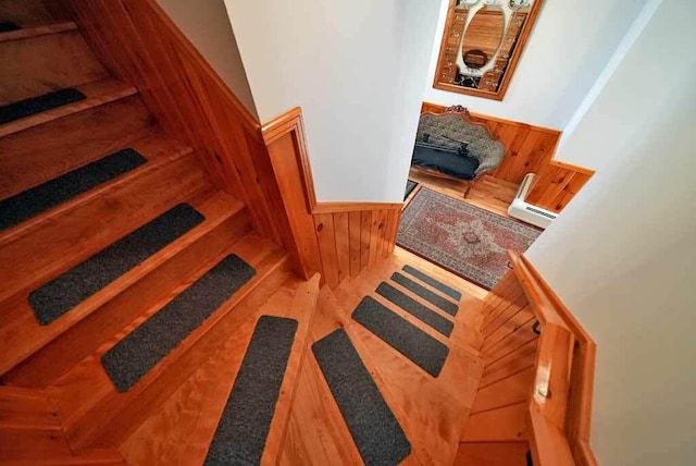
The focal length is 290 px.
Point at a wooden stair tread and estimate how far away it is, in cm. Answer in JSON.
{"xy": [134, 406], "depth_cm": 95.1}
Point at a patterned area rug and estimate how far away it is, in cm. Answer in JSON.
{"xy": [462, 236], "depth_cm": 301.2}
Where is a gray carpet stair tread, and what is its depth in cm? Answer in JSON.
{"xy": [110, 262], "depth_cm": 102.5}
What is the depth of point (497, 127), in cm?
337.9
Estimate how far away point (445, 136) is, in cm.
358.0
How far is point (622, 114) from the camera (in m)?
2.390
